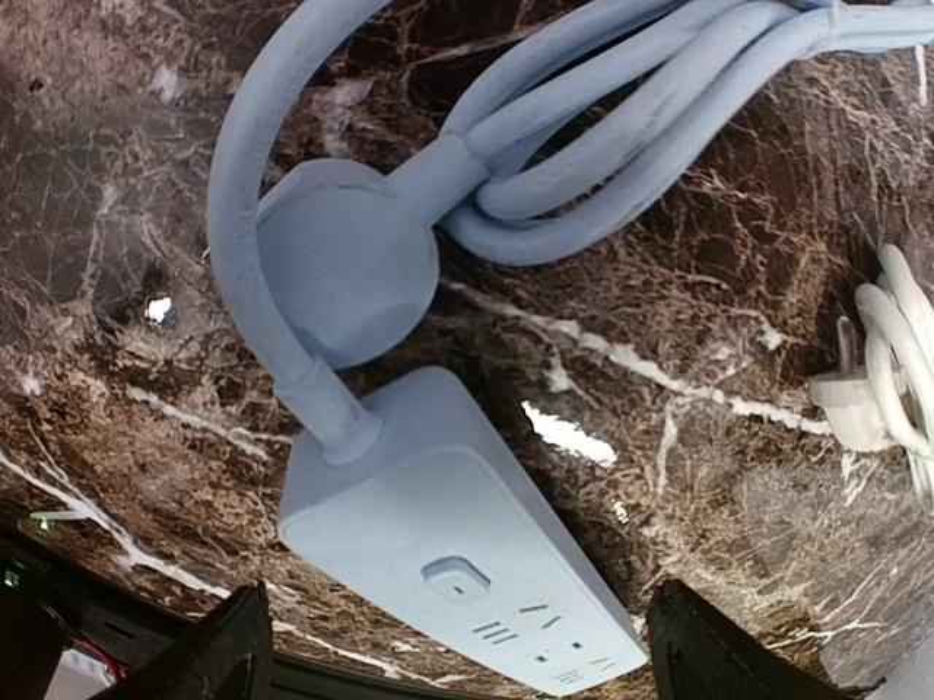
end-effector offset to the blue power strip near (453, 562): Left by 0.3 cm; up by 0.8 cm; forward by 0.9 cm.
